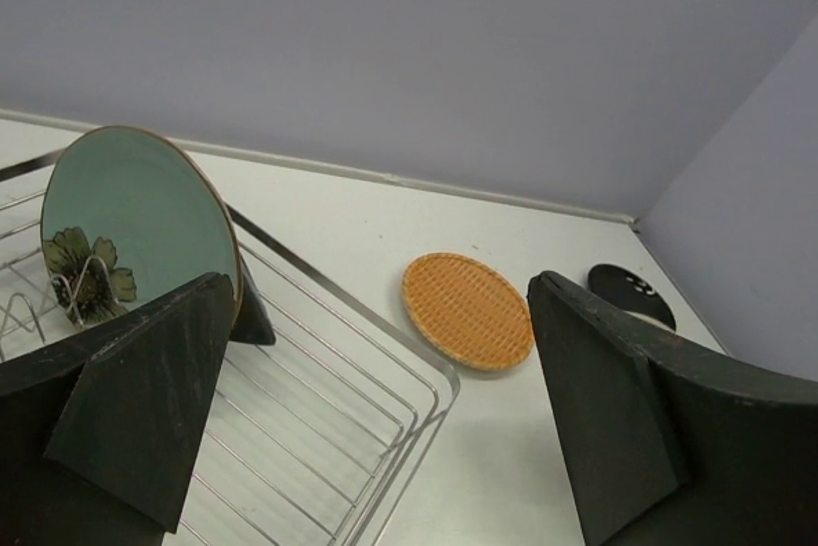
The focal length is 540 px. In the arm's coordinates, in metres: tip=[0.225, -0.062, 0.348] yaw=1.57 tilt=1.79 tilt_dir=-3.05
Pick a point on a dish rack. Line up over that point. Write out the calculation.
Dish rack: pixel (325, 418)
Going straight down, the gripper lands: below the image
Gap right in the image ≈ 0.062 m
Gap up in the image ≈ 0.173 m
Image right, in the arm's axes = (cos(yaw), sin(yaw)) = (cos(1.57), sin(1.57)) = (0.001, 1.000)
Image up, in the arm's axes = (-sin(yaw), cos(yaw)) = (-1.000, 0.001)
Move = gap right × image right + gap up × image up = 0.062 × (0.001, 1.000) + 0.173 × (-1.000, 0.001) = (-0.173, 0.062) m
New position = tip + move = (0.225, -0.062) + (-0.173, 0.062) = (0.052, 0.000) m
Distance to move = √((-0.173)² + 0.062²) = 0.184 m
Lined up before moving (within 0.02 m)? 0.184 ≥ 0.02, so no
